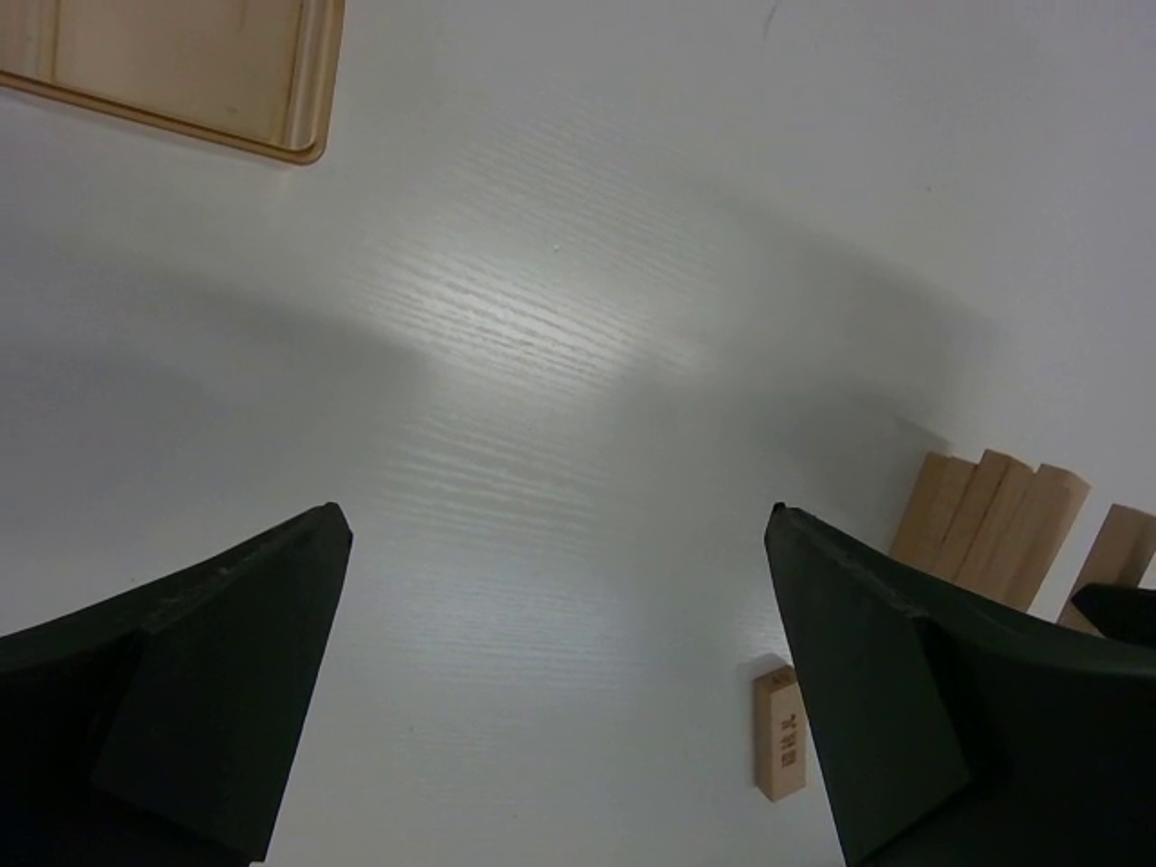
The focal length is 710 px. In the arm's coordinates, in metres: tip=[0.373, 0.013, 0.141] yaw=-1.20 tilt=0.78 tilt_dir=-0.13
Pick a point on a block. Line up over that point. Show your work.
Block: at (781, 717)
Going straight down, the gripper lands at: (413, 420)
Offset right in the picture ≈ 0.185 m
Offset up in the picture ≈ -0.180 m
Picture right, in the arm's axes = (cos(yaw), sin(yaw)) = (cos(-1.20), sin(-1.20)) = (0.362, -0.932)
Picture up, in the arm's axes = (-sin(yaw), cos(yaw)) = (0.932, 0.362)
Move = offset right · picture right + offset up · picture up = 0.185 · (0.362, -0.932) + (-0.180) · (0.932, 0.362) = (-0.101, -0.238) m
New position = tip + move = (0.373, 0.013) + (-0.101, -0.238) = (0.272, -0.225) m
Distance to move = √((-0.101)² + (-0.238)²) = 0.259 m
Lined up before moving (within 0.02 m)? 0.259 ≥ 0.02, so no
